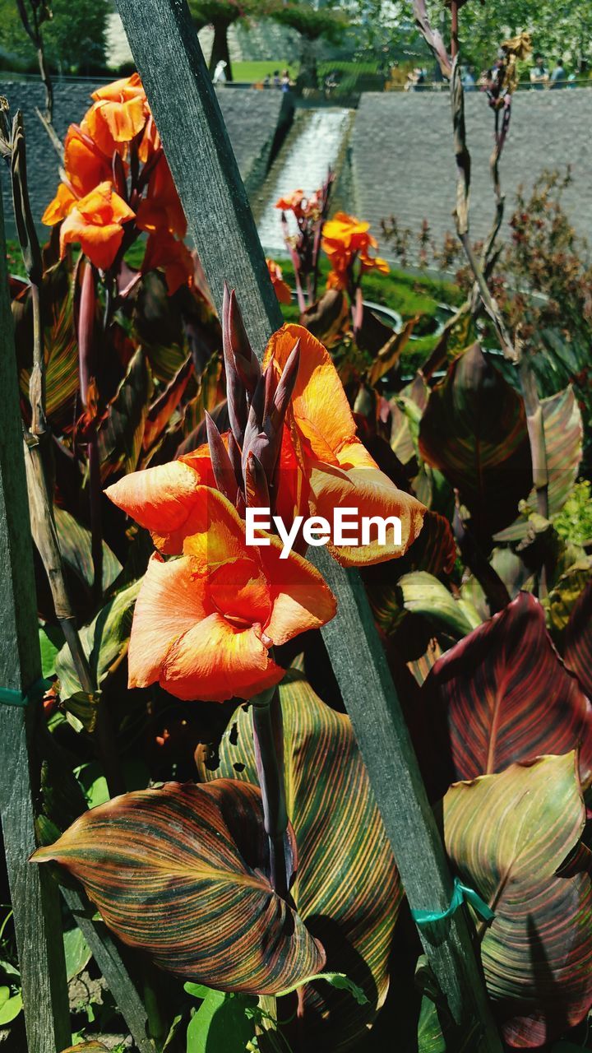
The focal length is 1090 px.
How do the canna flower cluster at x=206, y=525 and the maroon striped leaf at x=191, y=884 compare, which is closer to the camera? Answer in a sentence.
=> Between the canna flower cluster at x=206, y=525 and the maroon striped leaf at x=191, y=884, the one closer to the camera is the canna flower cluster.
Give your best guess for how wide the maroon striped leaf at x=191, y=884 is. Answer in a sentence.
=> The maroon striped leaf at x=191, y=884 is approximately 11.8 centimetres in width.
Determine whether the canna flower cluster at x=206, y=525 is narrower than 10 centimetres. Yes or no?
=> No.
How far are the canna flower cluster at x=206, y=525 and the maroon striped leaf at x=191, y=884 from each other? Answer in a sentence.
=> The 3D distance between the canna flower cluster at x=206, y=525 and the maroon striped leaf at x=191, y=884 comes to 25.8 centimetres.
